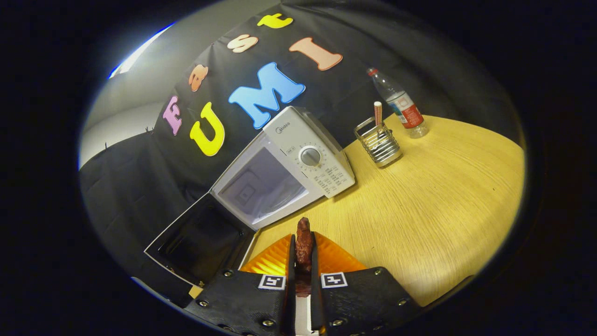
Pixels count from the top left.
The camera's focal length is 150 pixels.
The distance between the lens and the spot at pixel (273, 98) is 66.0cm.
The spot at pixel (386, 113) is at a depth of 59.2cm.
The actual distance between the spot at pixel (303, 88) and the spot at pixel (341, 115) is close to 23.3cm.
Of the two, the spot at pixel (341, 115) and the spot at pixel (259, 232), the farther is the spot at pixel (341, 115).
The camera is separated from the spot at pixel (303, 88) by 62.0cm.
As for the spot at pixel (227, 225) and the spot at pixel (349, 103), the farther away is the spot at pixel (349, 103).
